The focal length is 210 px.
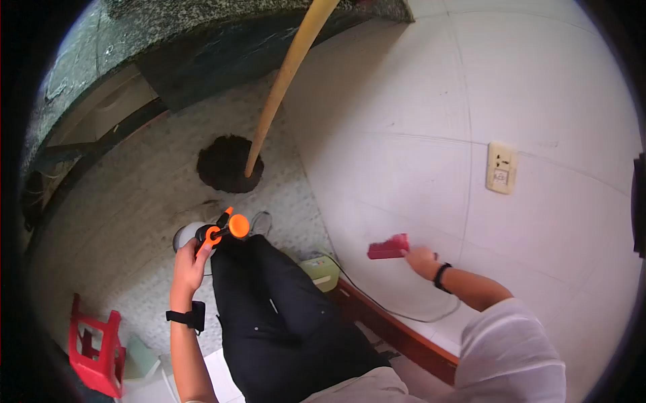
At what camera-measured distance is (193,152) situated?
725mm

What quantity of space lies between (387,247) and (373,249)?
0.256ft

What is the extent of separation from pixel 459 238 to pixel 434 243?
4.28 inches

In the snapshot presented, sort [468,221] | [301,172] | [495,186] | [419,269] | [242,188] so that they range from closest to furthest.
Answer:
[495,186] → [468,221] → [419,269] → [242,188] → [301,172]

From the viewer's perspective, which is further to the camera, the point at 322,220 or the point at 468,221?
the point at 322,220

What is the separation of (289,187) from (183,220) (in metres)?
0.58

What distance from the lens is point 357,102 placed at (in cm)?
58.7

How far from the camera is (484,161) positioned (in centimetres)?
36.5

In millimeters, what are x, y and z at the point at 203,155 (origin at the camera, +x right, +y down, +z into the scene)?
(-563, -221, 746)

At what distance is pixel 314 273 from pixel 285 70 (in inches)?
39.05

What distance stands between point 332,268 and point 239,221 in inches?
32.61

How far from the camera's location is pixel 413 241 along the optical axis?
0.70 m

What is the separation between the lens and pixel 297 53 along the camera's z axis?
25.6 centimetres

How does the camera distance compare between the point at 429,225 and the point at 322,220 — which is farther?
the point at 322,220

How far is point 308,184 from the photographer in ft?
3.75

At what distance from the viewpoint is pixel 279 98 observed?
359mm

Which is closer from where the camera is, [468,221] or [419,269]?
[468,221]

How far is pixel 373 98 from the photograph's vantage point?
529 millimetres

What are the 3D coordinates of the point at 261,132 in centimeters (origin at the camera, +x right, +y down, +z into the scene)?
(-18.2, -18.6, 47.5)

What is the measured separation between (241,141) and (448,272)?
895mm

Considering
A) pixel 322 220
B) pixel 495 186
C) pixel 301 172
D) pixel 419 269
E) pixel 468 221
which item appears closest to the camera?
pixel 495 186

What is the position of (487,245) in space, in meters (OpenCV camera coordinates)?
(0.416, 0.105, 0.436)

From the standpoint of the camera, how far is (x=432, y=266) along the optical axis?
54.3cm
